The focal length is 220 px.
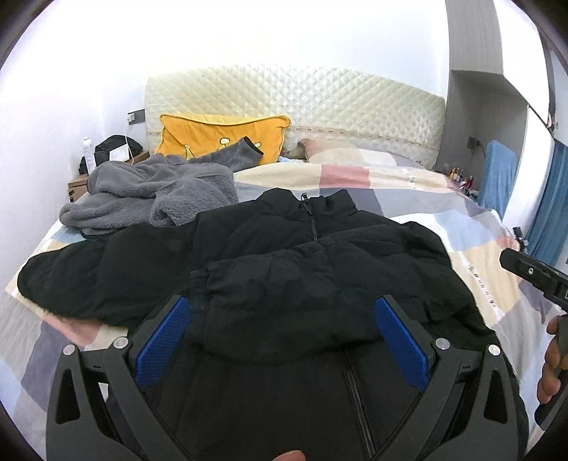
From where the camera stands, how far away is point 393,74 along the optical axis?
851mm

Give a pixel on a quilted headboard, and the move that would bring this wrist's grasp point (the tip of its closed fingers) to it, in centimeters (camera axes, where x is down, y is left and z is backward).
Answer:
[302, 103], offset (-66.8, -10.2, -79.5)

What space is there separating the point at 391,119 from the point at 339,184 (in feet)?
2.152

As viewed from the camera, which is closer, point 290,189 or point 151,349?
point 151,349

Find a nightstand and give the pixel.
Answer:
(82, 181)

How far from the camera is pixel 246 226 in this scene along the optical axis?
1.230 ft

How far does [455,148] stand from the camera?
1000 mm

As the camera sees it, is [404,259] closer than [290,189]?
Yes

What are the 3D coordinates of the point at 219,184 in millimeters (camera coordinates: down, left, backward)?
(-120, 152, -511)

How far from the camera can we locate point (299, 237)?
382mm

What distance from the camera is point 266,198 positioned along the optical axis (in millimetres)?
451

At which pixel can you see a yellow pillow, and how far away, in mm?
(220, 135), 877 mm

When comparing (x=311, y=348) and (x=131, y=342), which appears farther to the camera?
(x=311, y=348)

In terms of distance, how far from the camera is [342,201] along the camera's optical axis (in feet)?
1.509

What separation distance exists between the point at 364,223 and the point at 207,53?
3.787 ft

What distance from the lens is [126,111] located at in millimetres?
953

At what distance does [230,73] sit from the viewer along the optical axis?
834 mm

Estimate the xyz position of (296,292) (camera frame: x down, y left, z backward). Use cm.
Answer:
(6.7, -1.7, -24.1)

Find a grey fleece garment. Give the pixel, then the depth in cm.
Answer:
[153,192], 48.1 cm

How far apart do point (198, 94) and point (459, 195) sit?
130.6cm

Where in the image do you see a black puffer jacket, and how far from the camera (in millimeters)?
(284, 255), 298 millimeters

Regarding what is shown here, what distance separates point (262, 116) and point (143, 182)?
0.672 m
